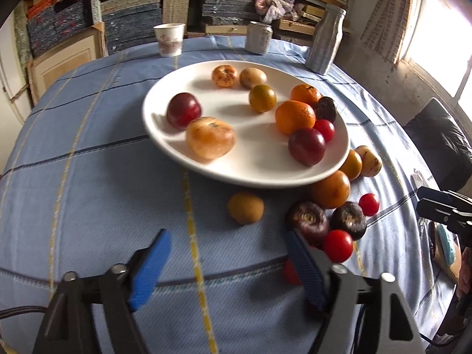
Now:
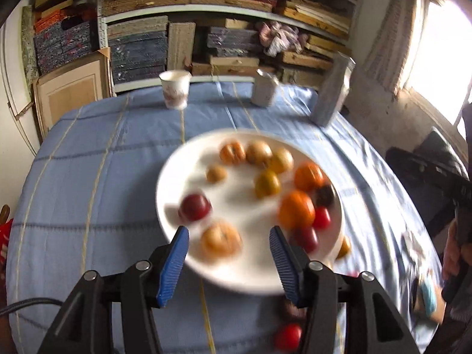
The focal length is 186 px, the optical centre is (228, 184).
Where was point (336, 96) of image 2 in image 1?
[330, 44]
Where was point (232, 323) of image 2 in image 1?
[227, 243]
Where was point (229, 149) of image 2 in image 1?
[222, 69]
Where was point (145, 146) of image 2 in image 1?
[138, 82]
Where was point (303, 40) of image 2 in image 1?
[299, 9]
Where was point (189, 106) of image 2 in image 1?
[183, 54]
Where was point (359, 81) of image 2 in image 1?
[357, 51]
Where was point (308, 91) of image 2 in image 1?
[304, 47]
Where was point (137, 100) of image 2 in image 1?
[131, 54]
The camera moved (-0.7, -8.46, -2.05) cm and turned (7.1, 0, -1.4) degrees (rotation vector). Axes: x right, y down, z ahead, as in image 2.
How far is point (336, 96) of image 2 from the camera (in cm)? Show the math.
In image 1: (330, 44)
Lens distortion: too large to triangulate
Estimated depth ≈ 36.9 cm
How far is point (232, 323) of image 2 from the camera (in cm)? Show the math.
In image 1: (227, 243)
Lens distortion: too large to triangulate
Estimated depth ≈ 16.1 cm
